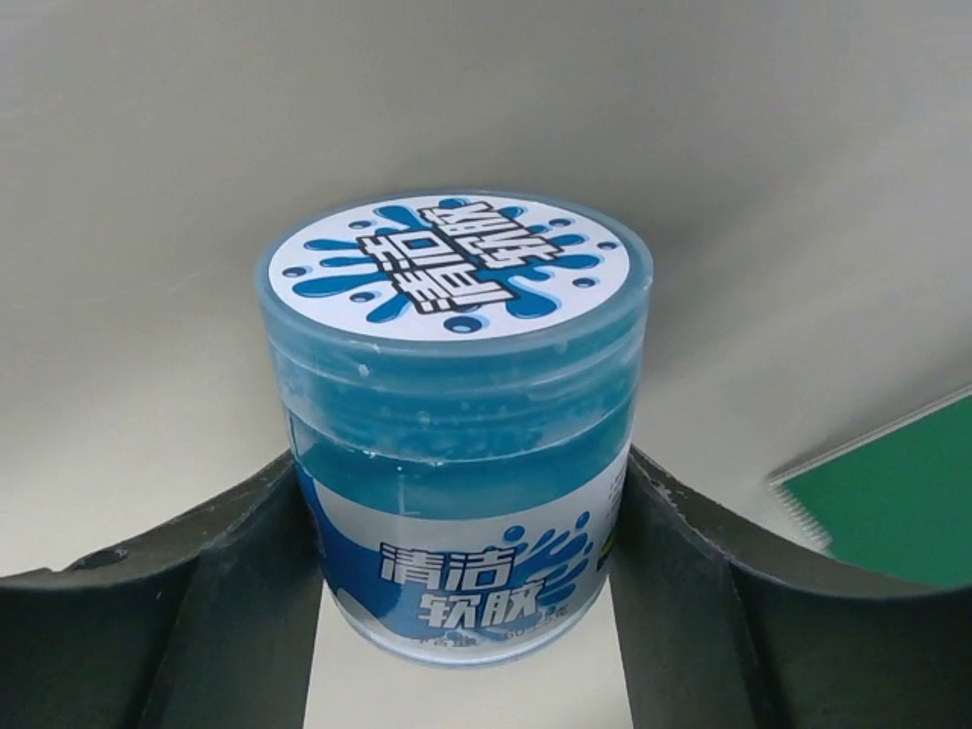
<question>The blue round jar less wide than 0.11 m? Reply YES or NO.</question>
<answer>YES</answer>
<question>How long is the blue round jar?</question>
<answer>0.093 m</answer>
